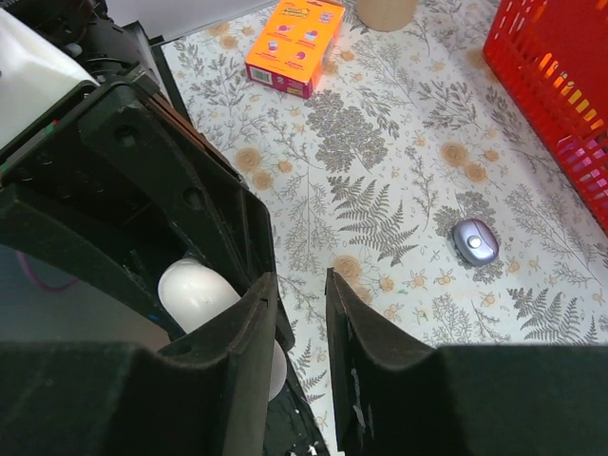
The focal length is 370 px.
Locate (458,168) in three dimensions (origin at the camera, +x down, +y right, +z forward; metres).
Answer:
(-0.092, 0.224, 0.541)

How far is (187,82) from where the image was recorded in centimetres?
59.4

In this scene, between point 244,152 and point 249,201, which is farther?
point 244,152

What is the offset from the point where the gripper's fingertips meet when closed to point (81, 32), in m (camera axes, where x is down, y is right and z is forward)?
(-0.116, -0.107, 0.030)

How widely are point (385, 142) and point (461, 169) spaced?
11.6cm

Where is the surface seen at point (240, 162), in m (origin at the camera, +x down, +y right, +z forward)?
(-0.102, -0.094, 0.550)

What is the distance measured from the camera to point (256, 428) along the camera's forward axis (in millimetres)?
93

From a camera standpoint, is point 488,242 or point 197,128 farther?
point 197,128

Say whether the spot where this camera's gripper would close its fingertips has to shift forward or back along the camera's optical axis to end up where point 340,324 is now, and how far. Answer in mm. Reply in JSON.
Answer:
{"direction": "back", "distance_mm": 54}

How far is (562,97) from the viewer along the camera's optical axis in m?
0.48

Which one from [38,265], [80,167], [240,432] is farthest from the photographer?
[38,265]

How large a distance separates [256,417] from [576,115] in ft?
1.82

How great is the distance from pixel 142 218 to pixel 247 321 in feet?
0.35

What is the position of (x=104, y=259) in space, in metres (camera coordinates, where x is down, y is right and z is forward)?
(0.011, -0.080, 0.149)

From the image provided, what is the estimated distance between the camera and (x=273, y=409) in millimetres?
456

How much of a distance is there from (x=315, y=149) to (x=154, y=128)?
441 mm

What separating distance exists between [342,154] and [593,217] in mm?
361

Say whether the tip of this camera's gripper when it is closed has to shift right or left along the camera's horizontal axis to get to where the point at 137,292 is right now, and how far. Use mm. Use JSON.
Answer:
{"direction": "left", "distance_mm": 68}

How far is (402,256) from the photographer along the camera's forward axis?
505mm

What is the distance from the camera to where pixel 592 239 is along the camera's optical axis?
0.51 meters

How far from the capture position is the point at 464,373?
3.2cm

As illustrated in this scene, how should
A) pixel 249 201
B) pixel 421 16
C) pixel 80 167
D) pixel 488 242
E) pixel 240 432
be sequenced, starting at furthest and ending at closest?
pixel 421 16
pixel 488 242
pixel 249 201
pixel 80 167
pixel 240 432

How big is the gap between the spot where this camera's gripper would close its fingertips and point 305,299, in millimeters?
349

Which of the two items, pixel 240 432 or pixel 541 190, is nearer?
pixel 240 432

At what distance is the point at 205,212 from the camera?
148 mm

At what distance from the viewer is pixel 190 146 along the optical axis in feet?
0.50

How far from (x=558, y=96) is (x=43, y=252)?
0.58 metres
